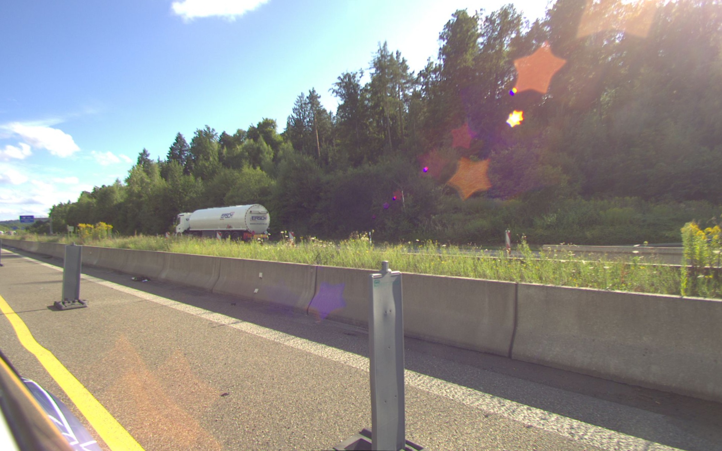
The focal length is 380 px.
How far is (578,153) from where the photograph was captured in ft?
134

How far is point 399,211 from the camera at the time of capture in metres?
33.5

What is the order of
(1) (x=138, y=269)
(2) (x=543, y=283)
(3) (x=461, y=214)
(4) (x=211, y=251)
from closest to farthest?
(2) (x=543, y=283), (4) (x=211, y=251), (1) (x=138, y=269), (3) (x=461, y=214)

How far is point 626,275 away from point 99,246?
788 inches

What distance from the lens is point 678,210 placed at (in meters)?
24.4

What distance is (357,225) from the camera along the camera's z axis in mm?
36055

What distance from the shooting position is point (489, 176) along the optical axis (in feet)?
120

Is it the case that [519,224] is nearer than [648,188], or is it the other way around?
[519,224]

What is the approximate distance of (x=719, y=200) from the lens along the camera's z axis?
1006 inches

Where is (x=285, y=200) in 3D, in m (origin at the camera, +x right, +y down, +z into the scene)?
(-7.84, -2.59, 42.40)

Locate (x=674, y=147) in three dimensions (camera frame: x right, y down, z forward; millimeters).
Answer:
(26365, -6129, 30978)

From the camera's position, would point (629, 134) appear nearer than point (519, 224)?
No

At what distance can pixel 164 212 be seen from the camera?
6882 centimetres

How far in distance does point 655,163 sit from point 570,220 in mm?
14506

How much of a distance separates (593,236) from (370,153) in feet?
183

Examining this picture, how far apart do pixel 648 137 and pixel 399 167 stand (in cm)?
2134

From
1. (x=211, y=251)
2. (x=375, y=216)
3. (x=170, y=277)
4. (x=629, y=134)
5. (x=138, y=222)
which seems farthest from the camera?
(x=138, y=222)

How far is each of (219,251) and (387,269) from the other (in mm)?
5406

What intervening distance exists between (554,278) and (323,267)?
141 inches

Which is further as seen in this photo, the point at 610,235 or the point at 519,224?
the point at 519,224

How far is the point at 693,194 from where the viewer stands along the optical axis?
86.7 feet

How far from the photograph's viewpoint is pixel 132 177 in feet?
259

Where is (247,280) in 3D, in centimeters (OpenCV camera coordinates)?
(-233, 118, 811)
